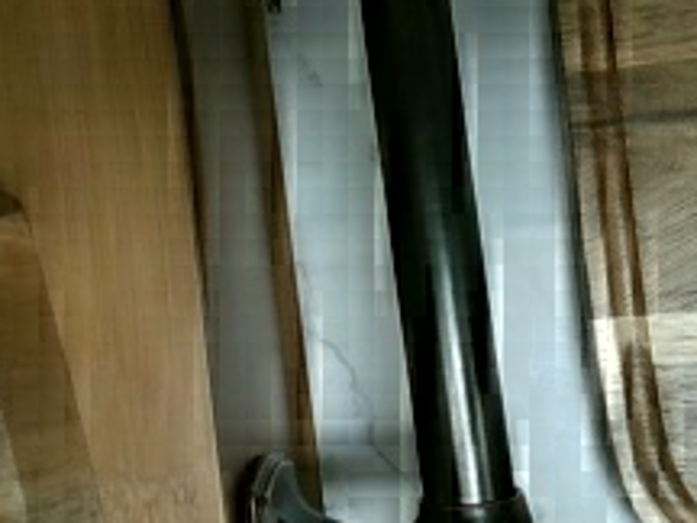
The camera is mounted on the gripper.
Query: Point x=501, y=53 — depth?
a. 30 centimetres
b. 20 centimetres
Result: a. 30 centimetres
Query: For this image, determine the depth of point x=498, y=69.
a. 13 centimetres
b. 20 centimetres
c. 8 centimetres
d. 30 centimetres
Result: d. 30 centimetres
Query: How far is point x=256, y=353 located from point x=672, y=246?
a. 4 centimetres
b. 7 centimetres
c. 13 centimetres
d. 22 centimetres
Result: c. 13 centimetres
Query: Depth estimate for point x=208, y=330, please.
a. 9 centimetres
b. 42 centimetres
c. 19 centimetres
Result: c. 19 centimetres
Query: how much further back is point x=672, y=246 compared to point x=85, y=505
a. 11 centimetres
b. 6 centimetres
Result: a. 11 centimetres
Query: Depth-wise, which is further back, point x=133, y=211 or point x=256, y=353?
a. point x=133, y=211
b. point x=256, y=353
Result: b. point x=256, y=353
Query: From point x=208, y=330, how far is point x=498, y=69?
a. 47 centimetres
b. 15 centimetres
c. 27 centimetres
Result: b. 15 centimetres
